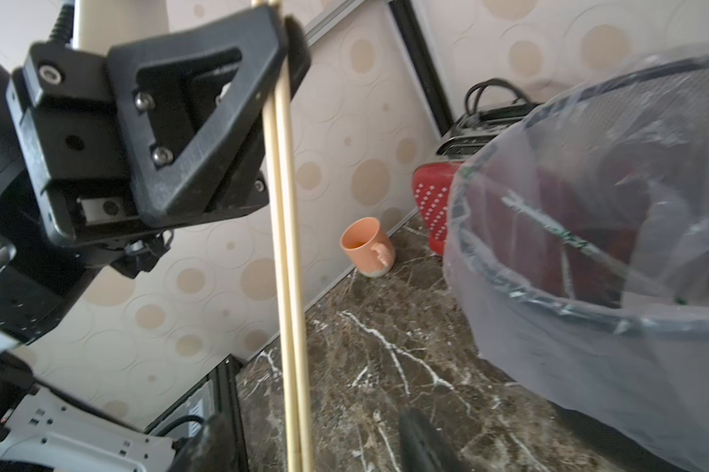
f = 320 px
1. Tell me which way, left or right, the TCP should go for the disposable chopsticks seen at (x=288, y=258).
left
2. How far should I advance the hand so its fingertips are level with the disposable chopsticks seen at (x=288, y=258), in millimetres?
about 38 millimetres
